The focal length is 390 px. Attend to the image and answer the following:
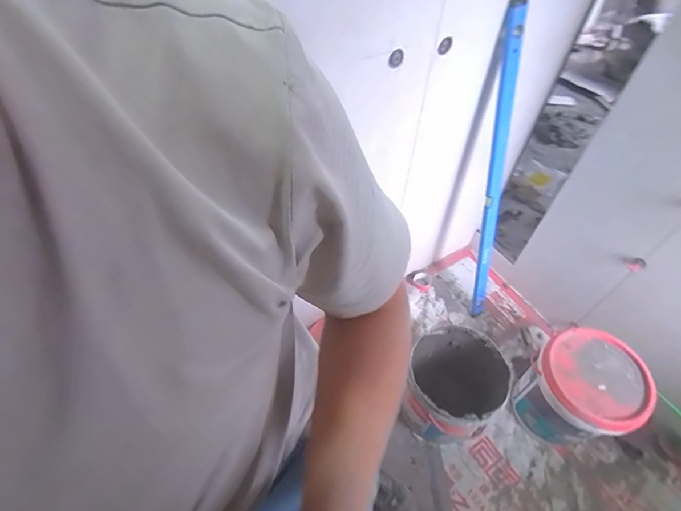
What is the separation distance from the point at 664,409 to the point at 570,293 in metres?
0.474

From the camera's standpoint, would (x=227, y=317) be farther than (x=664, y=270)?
No

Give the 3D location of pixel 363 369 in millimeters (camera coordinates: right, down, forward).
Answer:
(20, 102, 347)

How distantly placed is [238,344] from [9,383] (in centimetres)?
9.8

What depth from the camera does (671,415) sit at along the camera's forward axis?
1312 millimetres

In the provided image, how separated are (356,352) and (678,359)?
4.664 ft

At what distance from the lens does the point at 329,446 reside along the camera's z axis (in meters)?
0.331

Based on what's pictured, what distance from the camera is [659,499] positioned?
4.119 ft

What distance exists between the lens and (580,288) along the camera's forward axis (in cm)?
149.0

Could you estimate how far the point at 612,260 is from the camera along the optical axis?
1.366 m

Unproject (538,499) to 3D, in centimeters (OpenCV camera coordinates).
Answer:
(64.8, 79.9, 126.4)

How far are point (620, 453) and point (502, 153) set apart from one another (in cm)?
110.4

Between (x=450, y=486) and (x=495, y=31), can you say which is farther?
(x=450, y=486)

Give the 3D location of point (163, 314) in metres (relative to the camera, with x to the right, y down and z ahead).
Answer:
(-0.084, 0.028, 0.183)

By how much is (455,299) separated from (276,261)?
1.617 meters

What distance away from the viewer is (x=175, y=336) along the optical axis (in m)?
0.191

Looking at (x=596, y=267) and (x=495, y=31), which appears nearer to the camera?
(x=495, y=31)

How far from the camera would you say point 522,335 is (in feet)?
5.263

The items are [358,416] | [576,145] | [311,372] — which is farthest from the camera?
[576,145]

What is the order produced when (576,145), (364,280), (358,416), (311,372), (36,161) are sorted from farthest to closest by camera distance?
(576,145) > (311,372) > (358,416) > (364,280) > (36,161)

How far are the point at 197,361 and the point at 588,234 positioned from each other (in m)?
1.583

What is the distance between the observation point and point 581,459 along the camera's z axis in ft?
4.431

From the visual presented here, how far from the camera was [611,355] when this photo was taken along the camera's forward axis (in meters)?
1.182
